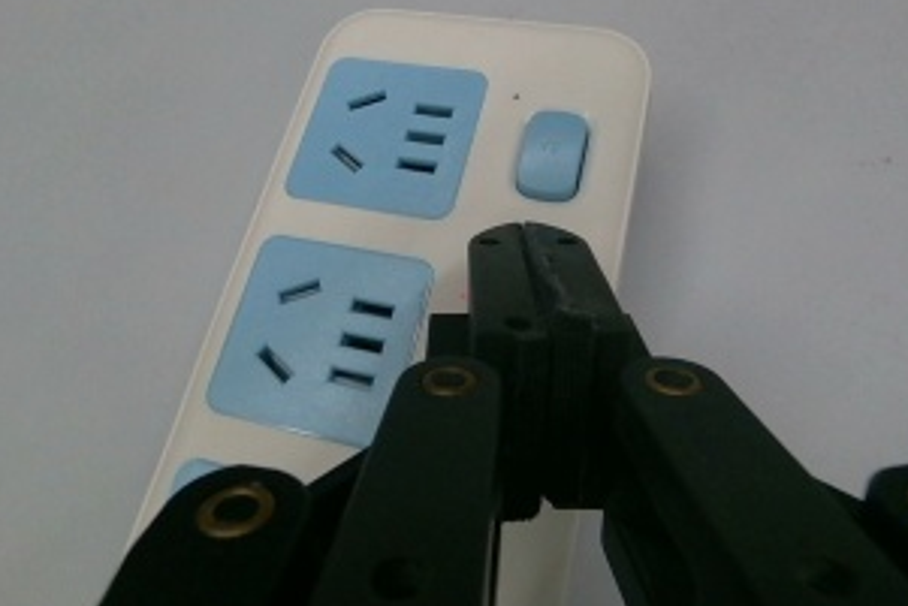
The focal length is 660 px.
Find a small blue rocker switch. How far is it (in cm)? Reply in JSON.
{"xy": [550, 152], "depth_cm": 12.4}
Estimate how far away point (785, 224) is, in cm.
14.5
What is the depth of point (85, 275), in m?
0.161
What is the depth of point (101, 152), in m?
0.175
